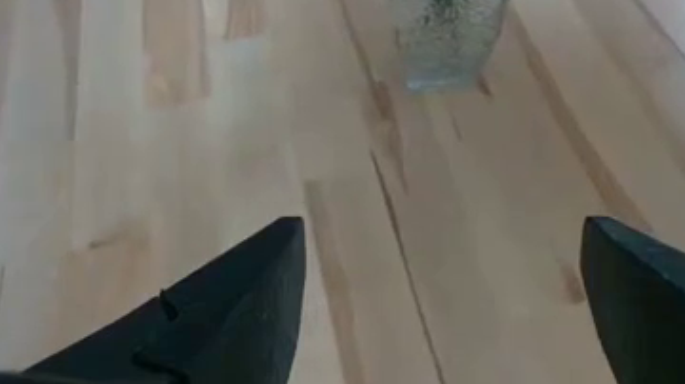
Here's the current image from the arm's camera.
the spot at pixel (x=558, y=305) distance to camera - 31 cm
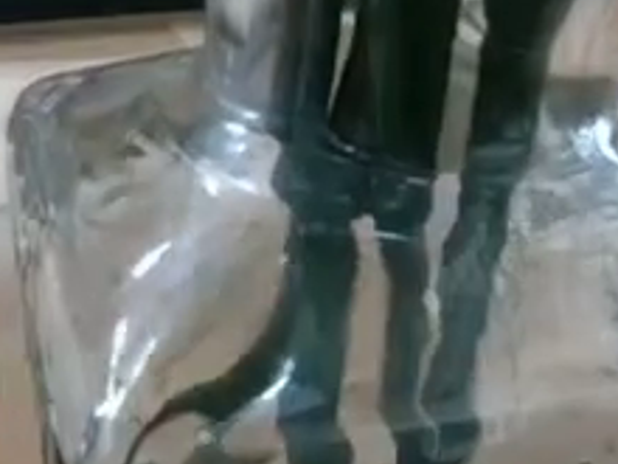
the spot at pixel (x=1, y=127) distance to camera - 28 cm
